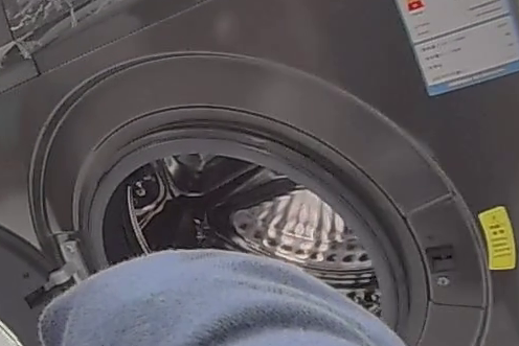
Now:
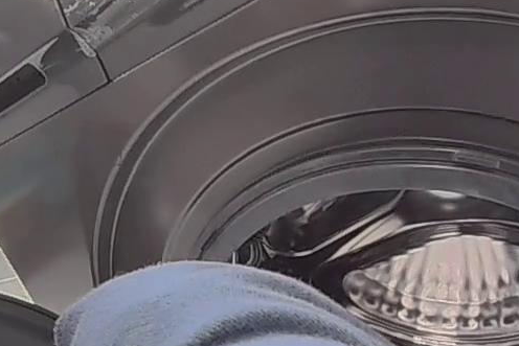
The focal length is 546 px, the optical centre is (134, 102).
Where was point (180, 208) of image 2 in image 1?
[88, 150]
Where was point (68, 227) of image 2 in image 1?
[16, 165]
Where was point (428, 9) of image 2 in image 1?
[220, 54]
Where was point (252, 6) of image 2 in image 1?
[123, 41]
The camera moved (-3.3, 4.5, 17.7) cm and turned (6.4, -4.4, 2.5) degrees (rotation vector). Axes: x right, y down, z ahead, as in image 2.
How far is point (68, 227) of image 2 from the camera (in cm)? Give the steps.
Match in image 1: (16, 165)
Lens distortion: small
Corrected for the turn = (16, 165) rotated by (-6.4, 4.4, -2.5) degrees = (62, 231)
Parallax in x = 62 − 68 = -6 px, too small to triangulate
Estimated depth ≈ 39.6 cm
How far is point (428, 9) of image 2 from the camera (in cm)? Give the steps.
Match in image 1: (220, 54)
Lens distortion: too large to triangulate
Estimated depth ≈ 21.4 cm
